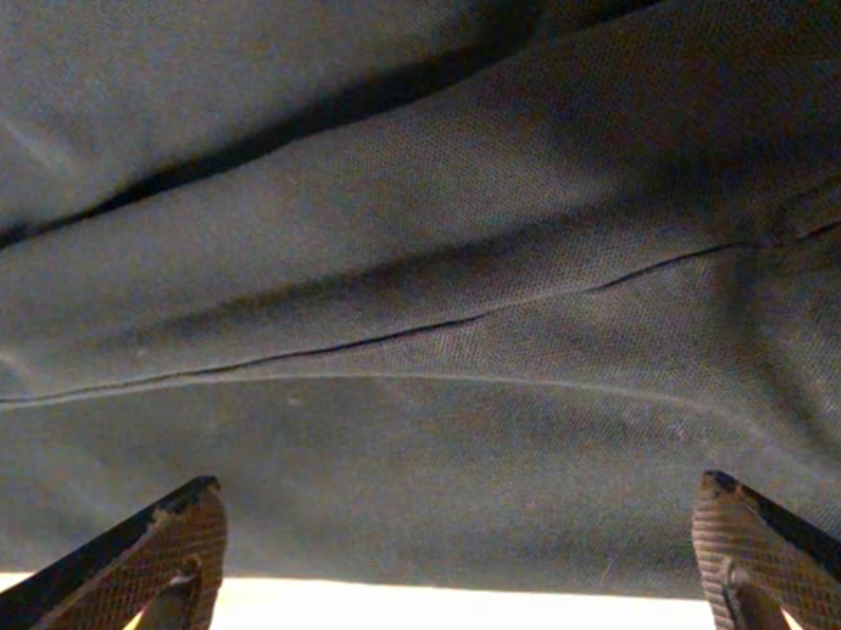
**alignment move for the fabric at (x=451, y=265)? Use a full sentence.**
Pointing the fingers straight at the fabric at (x=451, y=265) calls for a shift of 0.1 centimetres left and 2.2 centimetres up.

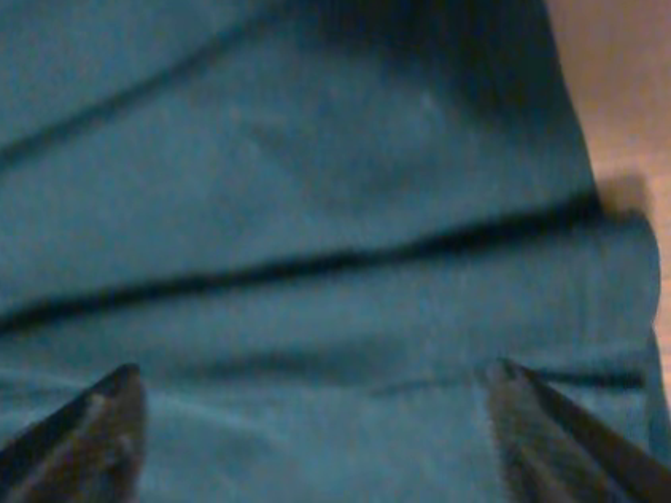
**alignment move for the fabric at (x=199, y=159)? Use a full sentence.**
Pointing the fingers straight at the fabric at (x=199, y=159) calls for a shift of 3.8 centimetres left and 1.6 centimetres up.

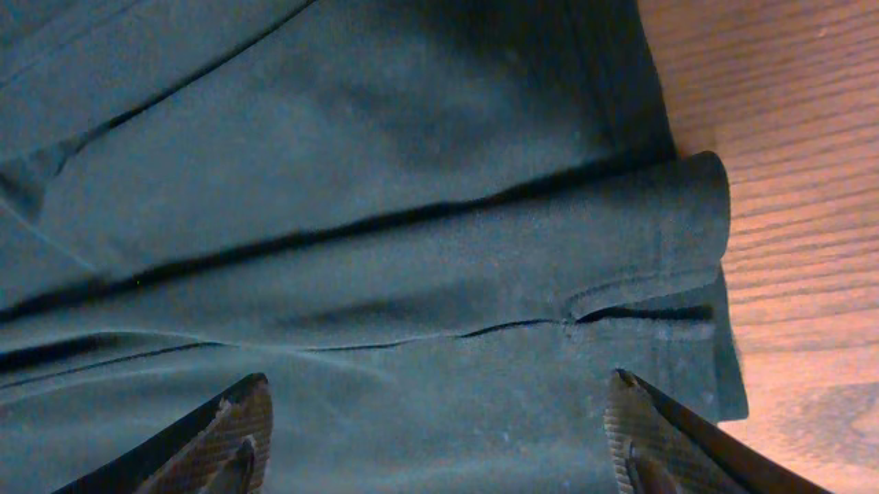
**alignment move for the fabric at (x=355, y=198)? Use a full sentence.**
Pointing the fingers straight at the fabric at (x=355, y=198) calls for a shift of 3.0 centimetres left and 1.9 centimetres up.

